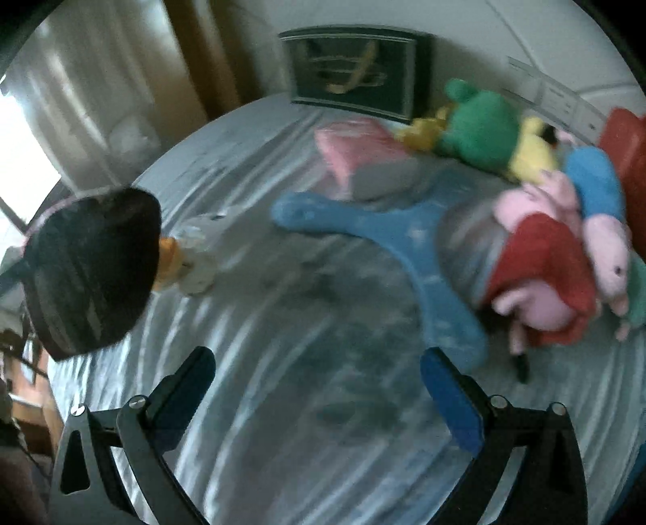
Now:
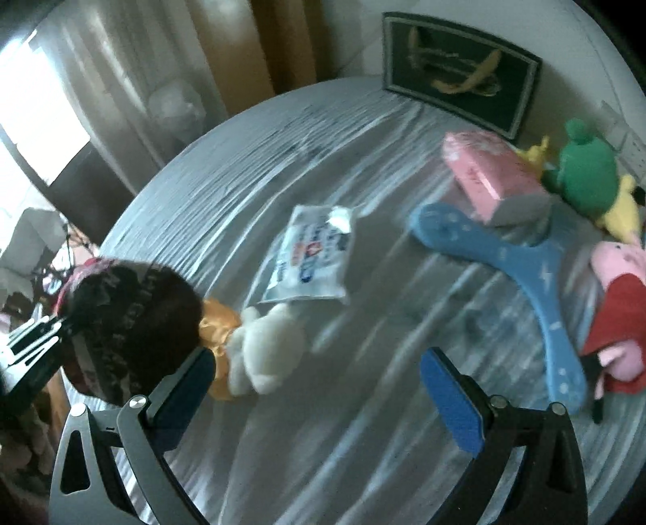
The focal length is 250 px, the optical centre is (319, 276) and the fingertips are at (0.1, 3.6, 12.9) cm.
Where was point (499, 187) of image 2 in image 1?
[351, 164]
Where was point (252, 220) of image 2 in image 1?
[168, 235]
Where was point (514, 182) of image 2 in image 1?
[370, 156]
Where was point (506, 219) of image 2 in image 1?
[370, 191]
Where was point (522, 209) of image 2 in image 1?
[383, 179]
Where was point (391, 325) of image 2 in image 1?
[249, 295]
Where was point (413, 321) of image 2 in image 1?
[267, 289]
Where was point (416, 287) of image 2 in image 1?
[273, 262]
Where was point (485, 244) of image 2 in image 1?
[340, 217]
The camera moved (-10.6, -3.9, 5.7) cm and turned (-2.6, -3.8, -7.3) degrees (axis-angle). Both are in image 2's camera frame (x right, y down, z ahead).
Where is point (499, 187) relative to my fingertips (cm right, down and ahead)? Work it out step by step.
Same point in image 1: (351, 164)
Lens distortion: too large to triangulate
Depth ≈ 18.2 cm
Right of the camera ≈ 17.2 cm
Down from the camera ≈ -8.5 cm
Offset = (right, down, depth) - fingertips = (17.2, -8.5, 18.2) - (0.1, 3.6, 12.9) = (17.1, -12.1, 5.3) cm
Between the fingers? no
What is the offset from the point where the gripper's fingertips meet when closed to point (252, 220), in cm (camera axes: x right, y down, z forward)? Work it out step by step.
Same point in image 1: (168, 235)
Lens distortion: too large to triangulate
Depth ≈ 24.8 cm
Right of the camera ≈ -6.9 cm
Down from the camera ≈ -5.7 cm
Offset = (right, down, depth) - fingertips = (-6.9, -5.7, 24.8) - (0.1, 3.6, 12.9) = (-7.0, -9.3, 11.9) cm
Between the fingers? no
